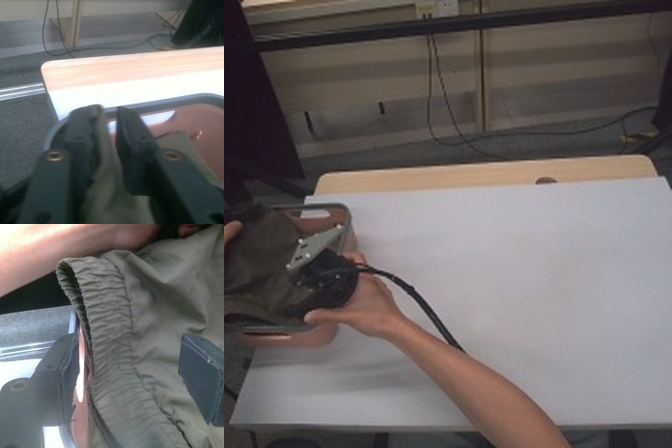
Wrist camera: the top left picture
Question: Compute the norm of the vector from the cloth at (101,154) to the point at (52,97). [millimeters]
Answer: 203 millimeters

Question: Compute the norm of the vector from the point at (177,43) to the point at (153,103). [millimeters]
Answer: 1655 millimeters

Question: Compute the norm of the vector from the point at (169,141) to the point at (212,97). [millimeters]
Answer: 59 millimeters

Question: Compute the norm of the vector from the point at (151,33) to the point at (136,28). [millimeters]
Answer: 147 millimeters

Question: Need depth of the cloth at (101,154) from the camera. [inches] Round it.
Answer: 4 inches

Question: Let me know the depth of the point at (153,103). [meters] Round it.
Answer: 0.19 meters

